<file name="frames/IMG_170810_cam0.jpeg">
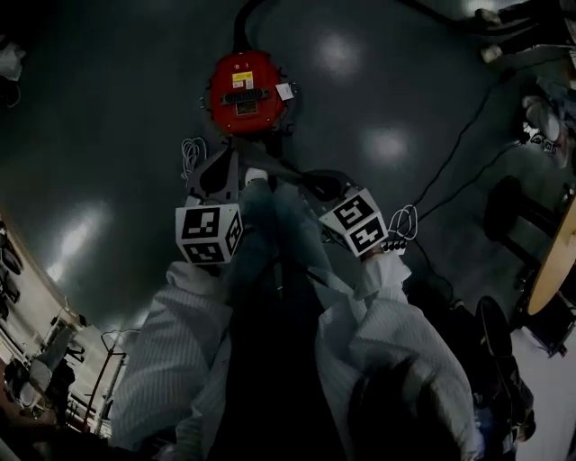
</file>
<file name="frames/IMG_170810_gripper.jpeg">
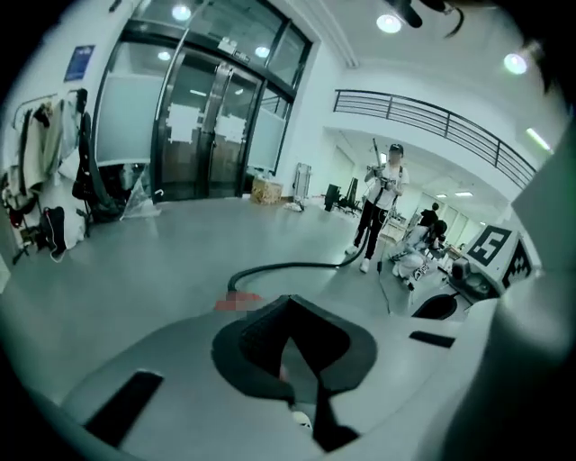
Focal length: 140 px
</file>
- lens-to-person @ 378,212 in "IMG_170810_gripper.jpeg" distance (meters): 1.43
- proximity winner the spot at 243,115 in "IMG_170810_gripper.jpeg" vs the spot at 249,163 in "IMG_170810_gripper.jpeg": spot at 243,115 in "IMG_170810_gripper.jpeg"
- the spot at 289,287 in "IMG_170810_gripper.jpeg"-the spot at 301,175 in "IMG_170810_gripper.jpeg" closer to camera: spot at 289,287 in "IMG_170810_gripper.jpeg"
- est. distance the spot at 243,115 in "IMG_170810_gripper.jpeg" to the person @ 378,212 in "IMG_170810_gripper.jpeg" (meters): 2.77
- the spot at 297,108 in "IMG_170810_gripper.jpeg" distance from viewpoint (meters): 2.56
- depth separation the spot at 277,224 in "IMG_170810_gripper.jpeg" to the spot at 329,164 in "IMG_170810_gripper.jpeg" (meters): 2.60
